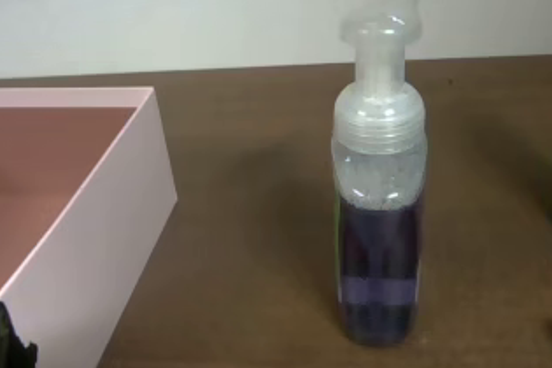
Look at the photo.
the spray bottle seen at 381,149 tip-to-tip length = 169 millimetres
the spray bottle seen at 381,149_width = 41 millimetres
